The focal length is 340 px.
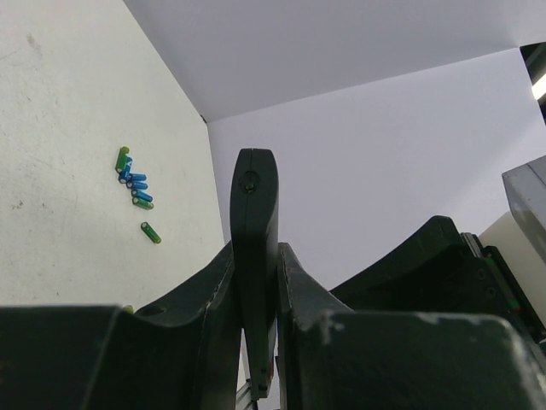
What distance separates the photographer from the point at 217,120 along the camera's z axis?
1.02m

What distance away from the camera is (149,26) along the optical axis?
66.5cm

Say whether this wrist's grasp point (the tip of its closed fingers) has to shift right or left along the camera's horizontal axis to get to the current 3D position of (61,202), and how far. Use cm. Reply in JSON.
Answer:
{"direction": "left", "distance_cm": 19.7}

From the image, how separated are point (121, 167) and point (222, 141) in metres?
0.59

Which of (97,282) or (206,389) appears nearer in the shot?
(206,389)

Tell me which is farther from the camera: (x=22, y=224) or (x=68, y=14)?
(x=68, y=14)

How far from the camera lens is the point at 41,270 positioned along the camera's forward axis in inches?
10.98

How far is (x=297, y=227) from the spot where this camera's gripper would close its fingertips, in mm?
754

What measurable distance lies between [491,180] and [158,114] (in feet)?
2.67

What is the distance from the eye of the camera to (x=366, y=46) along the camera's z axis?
2.671 ft

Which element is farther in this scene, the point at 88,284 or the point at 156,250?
the point at 156,250

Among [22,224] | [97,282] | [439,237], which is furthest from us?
[97,282]

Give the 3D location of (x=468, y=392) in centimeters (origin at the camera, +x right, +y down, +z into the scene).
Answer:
(1.7, 1.6, 2.8)

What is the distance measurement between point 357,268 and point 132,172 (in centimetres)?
59.1

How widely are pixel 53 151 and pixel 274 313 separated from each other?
307mm

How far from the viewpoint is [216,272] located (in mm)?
104

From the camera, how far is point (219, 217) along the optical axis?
90.4cm

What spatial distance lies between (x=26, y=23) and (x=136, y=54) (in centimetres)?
27.4

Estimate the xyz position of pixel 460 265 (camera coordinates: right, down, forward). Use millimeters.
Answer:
(101, 30, 177)

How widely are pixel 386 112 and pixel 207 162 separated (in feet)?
1.70

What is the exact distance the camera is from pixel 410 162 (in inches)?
35.21

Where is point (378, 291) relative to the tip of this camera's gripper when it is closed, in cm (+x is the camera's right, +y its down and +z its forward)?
(6.7, 3.1, 4.5)

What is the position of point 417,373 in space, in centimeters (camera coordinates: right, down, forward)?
(1.3, 1.5, 3.0)

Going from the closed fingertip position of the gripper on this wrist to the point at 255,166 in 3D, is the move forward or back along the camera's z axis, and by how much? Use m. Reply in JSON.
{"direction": "back", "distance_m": 0.054}

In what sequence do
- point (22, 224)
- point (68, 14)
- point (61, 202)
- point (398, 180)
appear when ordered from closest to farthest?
1. point (22, 224)
2. point (61, 202)
3. point (68, 14)
4. point (398, 180)

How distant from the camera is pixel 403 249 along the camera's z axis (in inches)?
7.57

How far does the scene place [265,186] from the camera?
9.2 centimetres
